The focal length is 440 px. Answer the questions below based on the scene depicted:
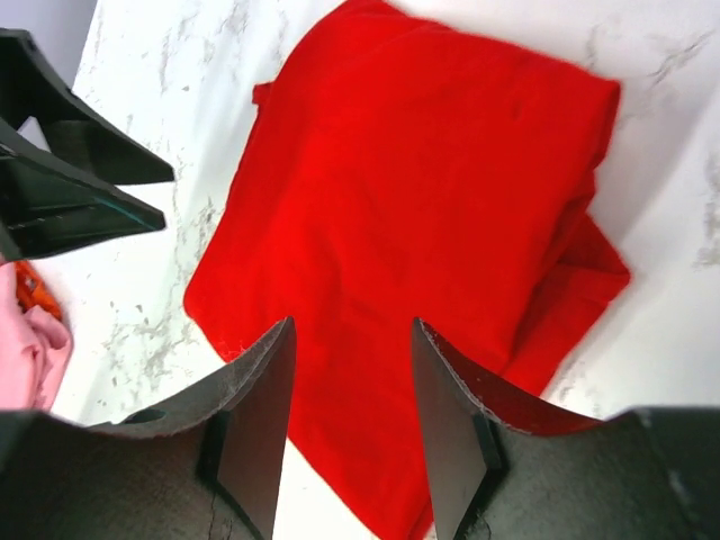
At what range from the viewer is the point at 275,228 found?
1.035ft

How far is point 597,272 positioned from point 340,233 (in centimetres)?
14.9

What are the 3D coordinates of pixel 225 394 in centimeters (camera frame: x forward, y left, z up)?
(8.7, 2.6, -2.4)

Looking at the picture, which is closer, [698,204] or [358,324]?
[698,204]

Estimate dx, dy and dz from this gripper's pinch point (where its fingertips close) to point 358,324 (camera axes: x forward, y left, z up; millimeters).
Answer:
(123, -2, -12)

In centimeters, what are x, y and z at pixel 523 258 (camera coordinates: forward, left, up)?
(20.1, -7.6, 0.6)

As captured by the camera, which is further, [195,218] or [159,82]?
[159,82]

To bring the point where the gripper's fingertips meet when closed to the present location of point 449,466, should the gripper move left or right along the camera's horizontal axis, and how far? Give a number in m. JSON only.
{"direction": "right", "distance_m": 0.021}

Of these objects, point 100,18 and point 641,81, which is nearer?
point 641,81

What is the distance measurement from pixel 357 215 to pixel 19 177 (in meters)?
0.19

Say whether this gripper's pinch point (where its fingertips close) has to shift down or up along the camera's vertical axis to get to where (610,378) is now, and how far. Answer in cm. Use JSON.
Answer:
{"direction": "down", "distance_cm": 2.9}

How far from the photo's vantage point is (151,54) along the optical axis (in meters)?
0.49

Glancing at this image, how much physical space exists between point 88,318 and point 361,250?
16.47 inches

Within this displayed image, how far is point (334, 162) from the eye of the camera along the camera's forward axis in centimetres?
28.5

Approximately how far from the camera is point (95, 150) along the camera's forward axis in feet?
1.01

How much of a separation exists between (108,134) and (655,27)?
12.92 inches

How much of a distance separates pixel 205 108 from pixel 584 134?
1.138 ft

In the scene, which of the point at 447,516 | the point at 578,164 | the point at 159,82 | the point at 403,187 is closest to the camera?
the point at 447,516

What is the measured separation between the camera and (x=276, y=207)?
31.6cm

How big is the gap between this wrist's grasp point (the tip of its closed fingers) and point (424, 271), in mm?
108

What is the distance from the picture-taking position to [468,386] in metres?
0.09

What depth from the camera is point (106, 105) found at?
1.780 feet

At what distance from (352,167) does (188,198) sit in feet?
0.70

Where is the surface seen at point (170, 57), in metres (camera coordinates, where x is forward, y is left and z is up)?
(0.460, 0.198, 0.225)

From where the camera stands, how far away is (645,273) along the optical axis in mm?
199

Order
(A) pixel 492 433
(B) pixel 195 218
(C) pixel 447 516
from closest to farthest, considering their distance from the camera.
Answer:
(A) pixel 492 433 → (C) pixel 447 516 → (B) pixel 195 218

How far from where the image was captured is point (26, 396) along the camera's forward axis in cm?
54.5
